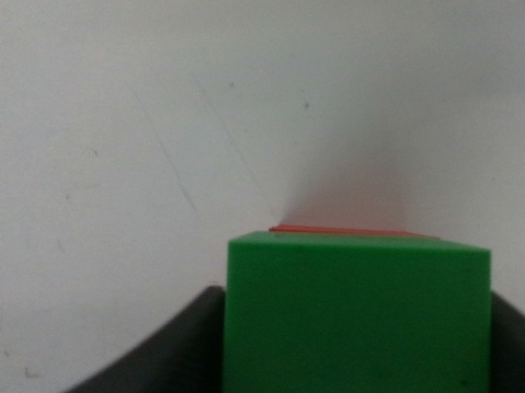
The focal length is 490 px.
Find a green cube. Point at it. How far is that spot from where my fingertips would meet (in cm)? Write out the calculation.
Where the fingertips would meet: pixel (339, 333), depth: about 11.9 cm
Green cube: pixel (357, 310), depth: about 8.8 cm
Forward = object depth - fingertip depth = 8.8 - 11.9 = -3.1 cm
Right of the fingertips: about 0.1 cm
Down from the fingertips: about -1.2 cm
Distance = sqrt(forward^2 + right^2 + down^2) = sqrt((-3.1)^2 + 0.1^2 + (-1.2)^2) = 3.3 cm
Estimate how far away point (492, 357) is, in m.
0.097
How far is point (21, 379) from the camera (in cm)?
17.9
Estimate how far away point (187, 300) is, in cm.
18.4
